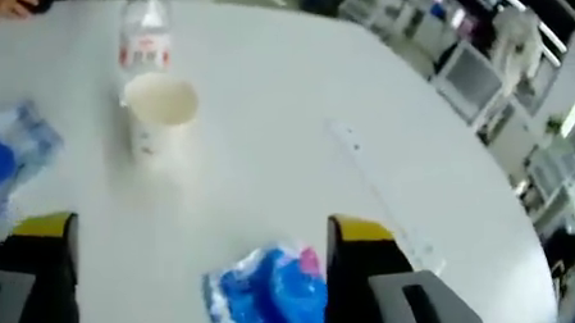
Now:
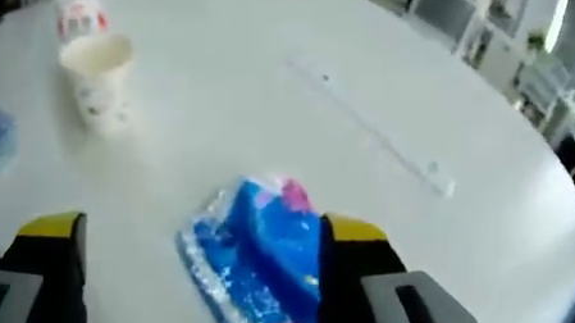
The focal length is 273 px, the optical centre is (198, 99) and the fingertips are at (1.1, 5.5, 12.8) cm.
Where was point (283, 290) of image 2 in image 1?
out of view
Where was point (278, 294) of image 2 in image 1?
out of view
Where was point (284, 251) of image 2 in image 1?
[294, 309]
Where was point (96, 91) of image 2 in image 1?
[155, 137]
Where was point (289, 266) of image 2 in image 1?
[295, 321]
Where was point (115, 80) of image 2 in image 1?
[177, 133]
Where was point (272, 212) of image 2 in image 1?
[289, 273]
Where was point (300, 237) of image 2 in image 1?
[308, 297]
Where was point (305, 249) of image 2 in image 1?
[309, 308]
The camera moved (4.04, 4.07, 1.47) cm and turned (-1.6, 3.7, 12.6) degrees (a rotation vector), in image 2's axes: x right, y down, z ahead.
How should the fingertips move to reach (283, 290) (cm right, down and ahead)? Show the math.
In image 1: out of view, so can't triangulate
Depth ≈ 13.6 cm
Right of the camera ≈ 5.4 cm
Down from the camera ≈ 12.2 cm
From the fingertips = (right, down, depth) − fingertips = (5.4, 12.2, 13.6) − (1.1, 5.5, 12.8) = (4.3, 6.7, 0.8) cm
Between the fingers? no
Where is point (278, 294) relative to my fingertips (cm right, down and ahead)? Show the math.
In image 1: out of view, so can't triangulate
Depth ≈ 13.8 cm
Right of the camera ≈ 5.2 cm
Down from the camera ≈ 12.6 cm
From the fingertips = (right, down, depth) − fingertips = (5.2, 12.6, 13.8) − (1.1, 5.5, 12.8) = (4.1, 7.1, 1.0) cm
Between the fingers? no
